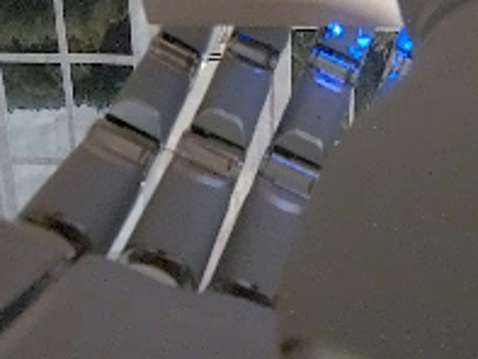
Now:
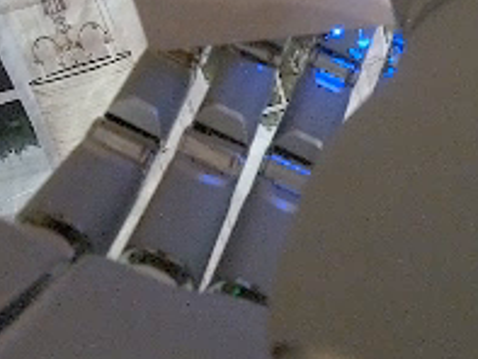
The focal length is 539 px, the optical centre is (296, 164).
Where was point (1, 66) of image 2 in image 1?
[128, 33]
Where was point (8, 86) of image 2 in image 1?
[128, 51]
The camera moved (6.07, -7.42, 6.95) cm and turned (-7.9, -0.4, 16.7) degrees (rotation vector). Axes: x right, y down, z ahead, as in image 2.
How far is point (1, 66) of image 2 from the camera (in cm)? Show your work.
Same point in image 1: (128, 33)
Lens distortion: small, but non-square pixels can throw off triangulation
Depth ≈ 55.2 cm
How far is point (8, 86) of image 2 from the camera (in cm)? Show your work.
Same point in image 1: (128, 51)
Lens distortion: small, but non-square pixels can throw off triangulation
Depth ≈ 56.1 cm
